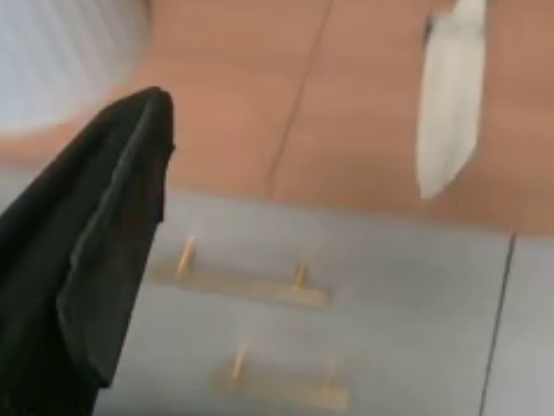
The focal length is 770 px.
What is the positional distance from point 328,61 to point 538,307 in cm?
26.2

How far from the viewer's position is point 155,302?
2.633 ft

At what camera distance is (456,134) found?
480mm

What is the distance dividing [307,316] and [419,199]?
286mm

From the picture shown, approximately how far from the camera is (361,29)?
55.4 centimetres

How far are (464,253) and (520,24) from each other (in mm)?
174

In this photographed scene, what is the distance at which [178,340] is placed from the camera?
2.907 feet

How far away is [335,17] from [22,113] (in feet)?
0.74

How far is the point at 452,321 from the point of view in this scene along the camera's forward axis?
0.68 m

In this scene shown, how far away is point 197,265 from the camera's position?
65.9cm

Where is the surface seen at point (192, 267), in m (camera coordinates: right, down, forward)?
(-0.068, 0.049, 0.668)

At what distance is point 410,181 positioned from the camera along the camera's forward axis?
0.48 metres

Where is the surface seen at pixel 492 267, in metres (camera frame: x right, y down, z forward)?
(0.158, 0.044, 0.549)

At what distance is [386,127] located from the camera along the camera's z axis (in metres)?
0.51

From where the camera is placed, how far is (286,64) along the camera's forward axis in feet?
1.79

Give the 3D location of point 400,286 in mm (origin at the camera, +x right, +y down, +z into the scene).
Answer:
(103, 64, 626)
